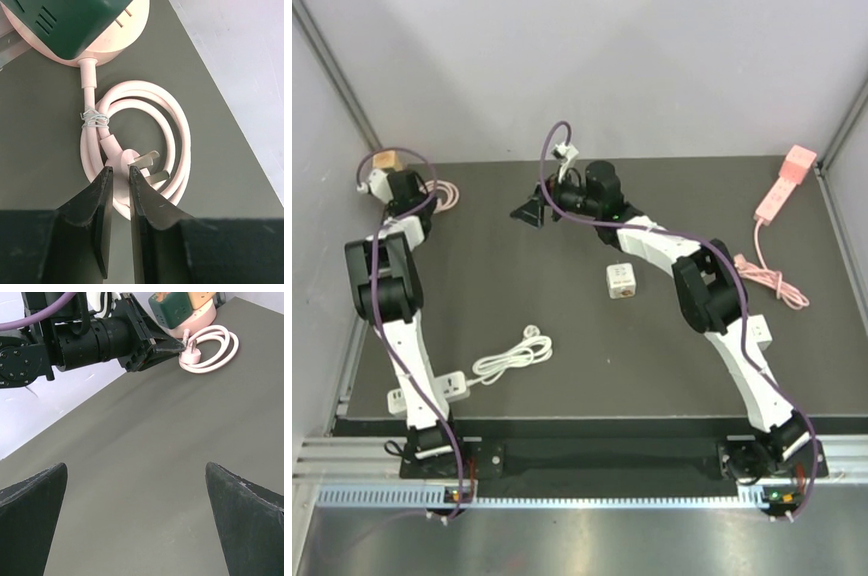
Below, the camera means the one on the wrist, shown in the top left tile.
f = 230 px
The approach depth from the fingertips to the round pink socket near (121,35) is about 73 millimeters.
